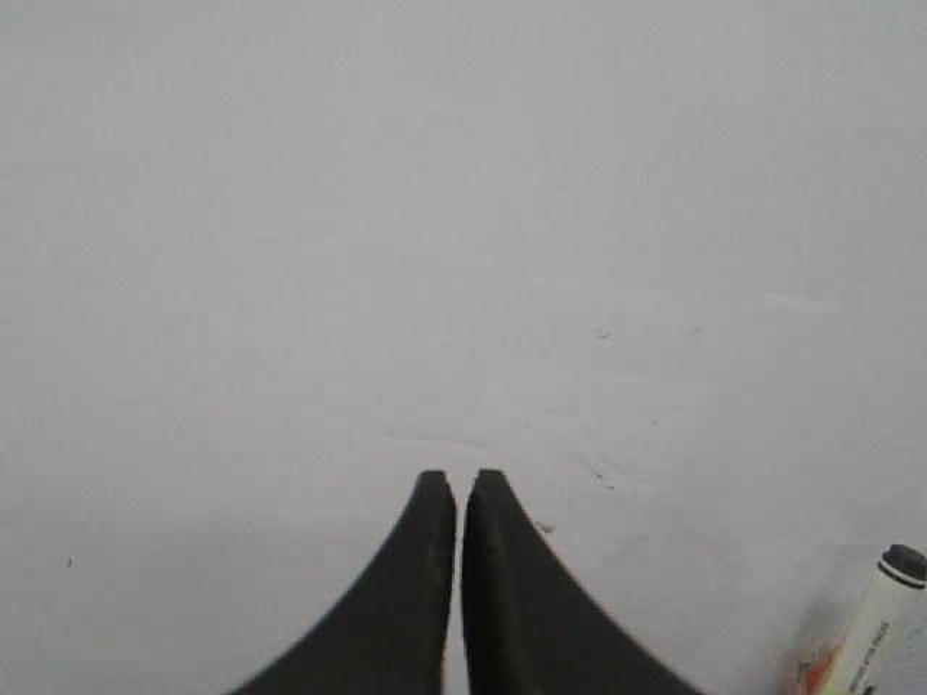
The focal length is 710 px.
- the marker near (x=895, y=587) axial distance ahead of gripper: 9.5 cm.
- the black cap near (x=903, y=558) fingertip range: 20.0 cm.
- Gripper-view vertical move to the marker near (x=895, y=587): Down.
